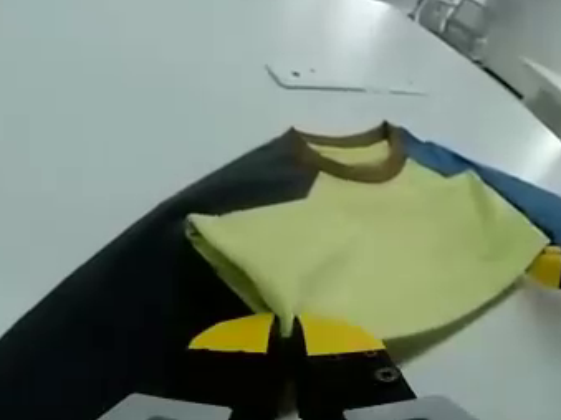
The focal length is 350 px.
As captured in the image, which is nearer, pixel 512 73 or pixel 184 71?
pixel 184 71

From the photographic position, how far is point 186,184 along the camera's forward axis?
0.25 m

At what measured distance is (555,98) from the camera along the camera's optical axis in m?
1.55

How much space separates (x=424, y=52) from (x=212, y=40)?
54.5 cm

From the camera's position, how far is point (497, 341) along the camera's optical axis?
0.730ft

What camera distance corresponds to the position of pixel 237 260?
182 mm

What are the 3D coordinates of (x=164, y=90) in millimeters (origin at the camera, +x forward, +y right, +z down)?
(317, -115, -116)

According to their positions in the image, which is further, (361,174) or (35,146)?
(361,174)

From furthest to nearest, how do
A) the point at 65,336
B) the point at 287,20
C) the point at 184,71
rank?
the point at 287,20
the point at 184,71
the point at 65,336

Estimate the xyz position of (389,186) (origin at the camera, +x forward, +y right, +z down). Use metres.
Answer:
(0.310, 0.100, -0.021)

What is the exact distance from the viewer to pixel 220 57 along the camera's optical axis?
1.304 feet

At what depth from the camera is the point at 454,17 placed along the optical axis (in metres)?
2.93

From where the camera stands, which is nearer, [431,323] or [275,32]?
[431,323]

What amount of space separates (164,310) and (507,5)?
551.2 centimetres

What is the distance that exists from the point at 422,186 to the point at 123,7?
19.41 inches

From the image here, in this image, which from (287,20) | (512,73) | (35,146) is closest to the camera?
(35,146)

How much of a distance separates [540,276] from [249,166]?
29.0cm

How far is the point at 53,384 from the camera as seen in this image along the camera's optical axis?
0.425 ft

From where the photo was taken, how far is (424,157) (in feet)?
1.19

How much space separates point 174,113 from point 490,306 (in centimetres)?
32.1

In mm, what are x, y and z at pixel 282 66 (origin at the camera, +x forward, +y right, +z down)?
(418, 2, -181)

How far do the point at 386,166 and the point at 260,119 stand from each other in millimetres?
130

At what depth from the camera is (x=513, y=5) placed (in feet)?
11.36
